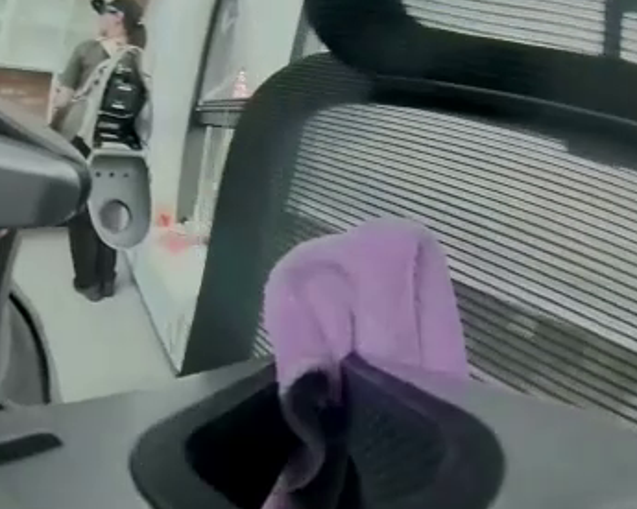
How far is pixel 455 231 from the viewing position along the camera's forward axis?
14.0 centimetres

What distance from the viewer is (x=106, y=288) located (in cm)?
134.7

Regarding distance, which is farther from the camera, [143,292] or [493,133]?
[143,292]

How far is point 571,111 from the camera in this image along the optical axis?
0.087 m

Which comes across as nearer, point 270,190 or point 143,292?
point 270,190

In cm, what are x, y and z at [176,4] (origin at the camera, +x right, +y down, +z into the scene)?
(-81.5, -137.1, 108.1)

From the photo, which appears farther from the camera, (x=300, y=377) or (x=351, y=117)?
(x=351, y=117)

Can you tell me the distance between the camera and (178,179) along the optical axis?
1.578m

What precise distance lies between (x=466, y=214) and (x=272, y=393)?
0.406 ft

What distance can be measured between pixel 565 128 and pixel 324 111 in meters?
0.153

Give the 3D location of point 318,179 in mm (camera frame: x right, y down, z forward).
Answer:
(0, -54, 195)

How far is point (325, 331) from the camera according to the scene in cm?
10.3

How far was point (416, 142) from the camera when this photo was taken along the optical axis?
0.150m

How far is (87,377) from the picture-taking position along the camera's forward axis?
956 mm

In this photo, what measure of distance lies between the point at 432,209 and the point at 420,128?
0.049m

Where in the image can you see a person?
[109,94]

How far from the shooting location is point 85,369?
3.207ft

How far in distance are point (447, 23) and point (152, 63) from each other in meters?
1.744
